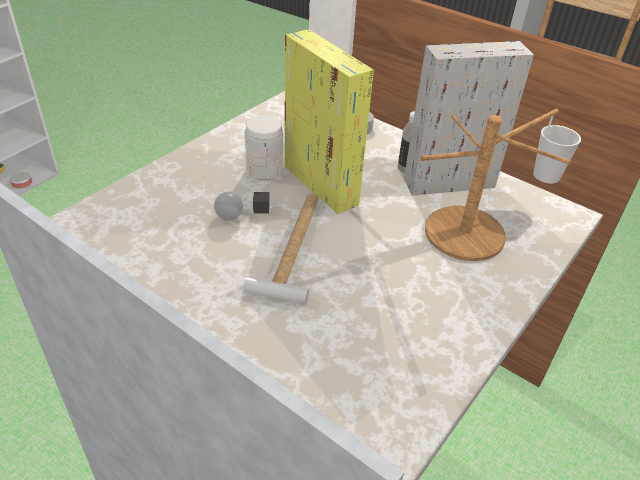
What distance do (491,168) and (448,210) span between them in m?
0.144

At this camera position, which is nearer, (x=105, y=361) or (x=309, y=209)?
(x=105, y=361)

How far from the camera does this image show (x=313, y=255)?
1.133 meters

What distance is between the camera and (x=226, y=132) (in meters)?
1.438

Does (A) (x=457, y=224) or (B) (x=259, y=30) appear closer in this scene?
(A) (x=457, y=224)

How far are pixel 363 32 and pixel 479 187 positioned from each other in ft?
2.707

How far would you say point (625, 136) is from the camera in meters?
1.428

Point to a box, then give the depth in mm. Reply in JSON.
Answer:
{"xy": [326, 118], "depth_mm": 1132}

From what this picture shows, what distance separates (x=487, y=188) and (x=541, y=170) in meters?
0.168

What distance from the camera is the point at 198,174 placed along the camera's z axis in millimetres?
1308

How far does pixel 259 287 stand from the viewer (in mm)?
1035

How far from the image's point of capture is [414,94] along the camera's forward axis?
1.741m

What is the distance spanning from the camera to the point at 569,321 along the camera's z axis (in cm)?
180.3

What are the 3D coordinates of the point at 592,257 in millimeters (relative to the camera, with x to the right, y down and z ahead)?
(735, 47, 1646)

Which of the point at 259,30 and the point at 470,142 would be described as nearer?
the point at 470,142

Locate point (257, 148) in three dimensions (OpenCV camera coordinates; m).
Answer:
(-0.128, -0.187, 1.245)

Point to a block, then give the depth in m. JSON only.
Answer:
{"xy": [261, 203], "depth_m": 1.200}

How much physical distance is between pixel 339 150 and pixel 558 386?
1.340 meters

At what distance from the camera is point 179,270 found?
108.8cm
